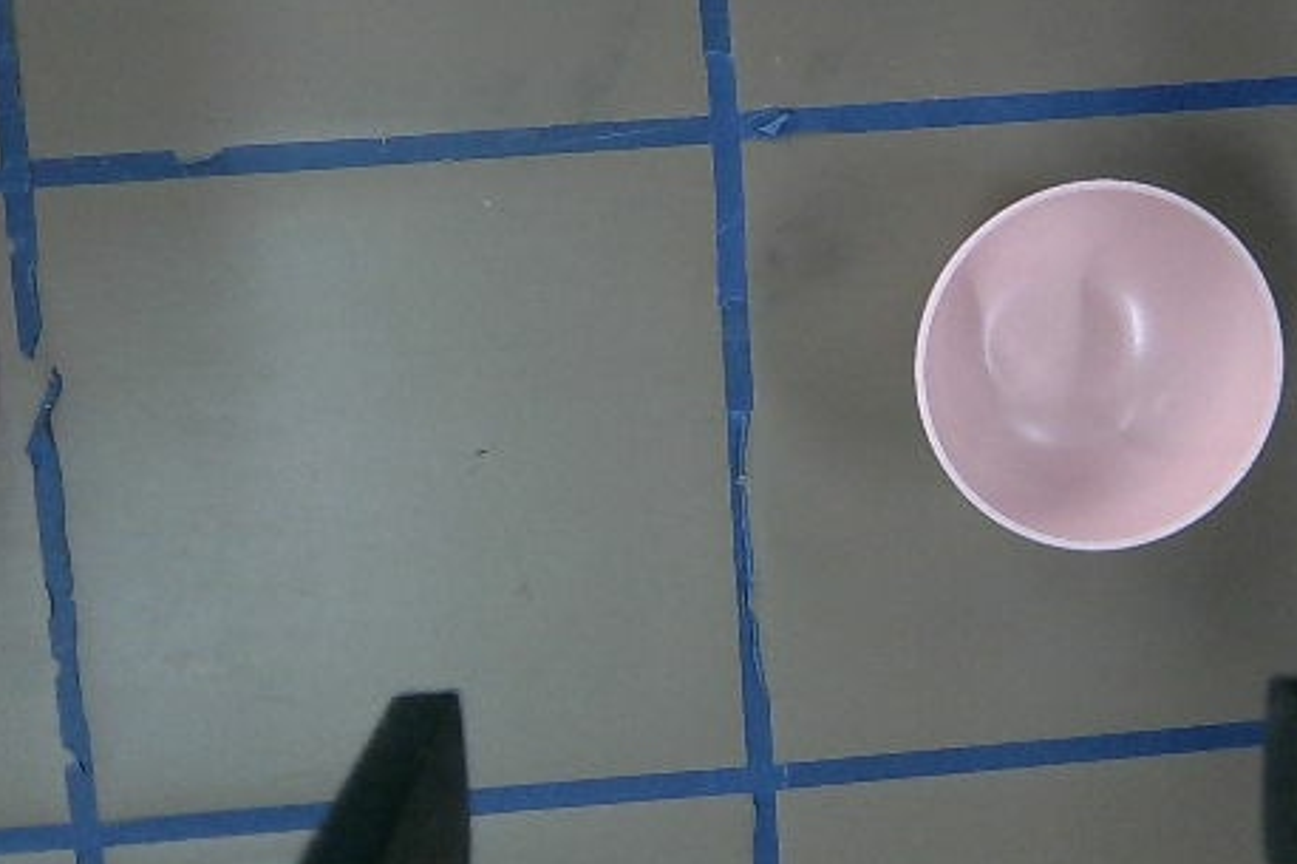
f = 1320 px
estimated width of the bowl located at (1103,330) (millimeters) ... 117
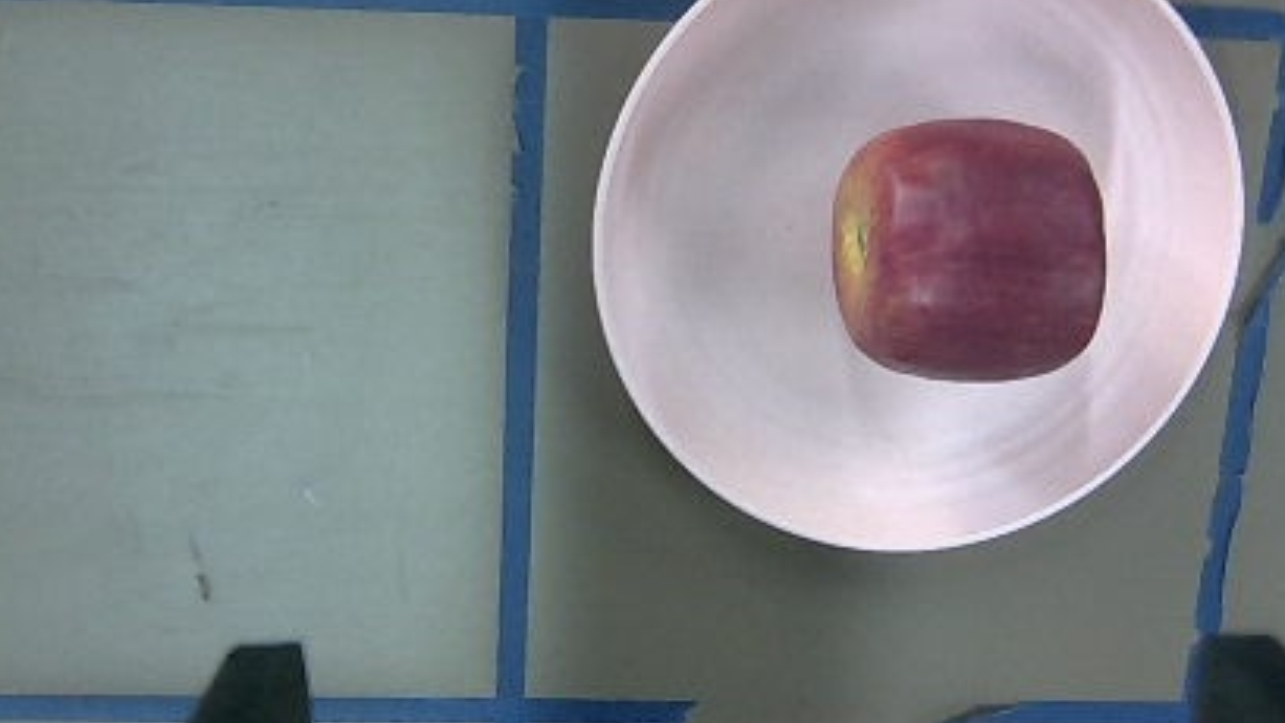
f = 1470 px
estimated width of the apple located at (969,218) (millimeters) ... 75
